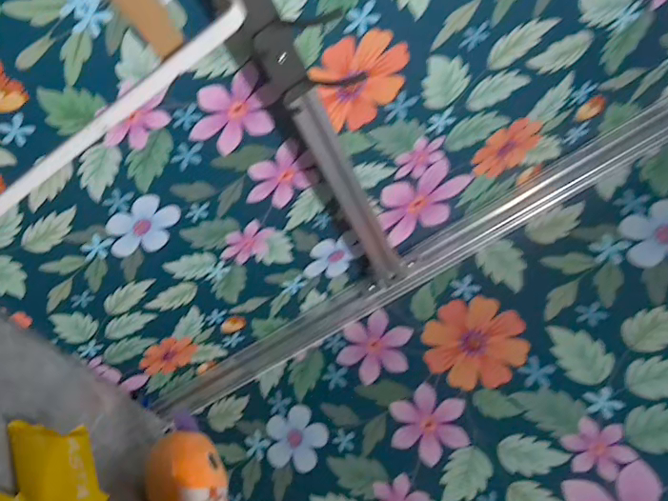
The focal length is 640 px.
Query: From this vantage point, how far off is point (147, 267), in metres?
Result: Roughly 0.764 metres
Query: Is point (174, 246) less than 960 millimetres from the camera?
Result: Yes
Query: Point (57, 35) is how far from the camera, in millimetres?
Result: Roughly 505 millimetres
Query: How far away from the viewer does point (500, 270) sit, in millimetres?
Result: Roughly 986 millimetres
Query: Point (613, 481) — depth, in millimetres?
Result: Roughly 845 millimetres
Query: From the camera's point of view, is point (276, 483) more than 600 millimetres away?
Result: Yes
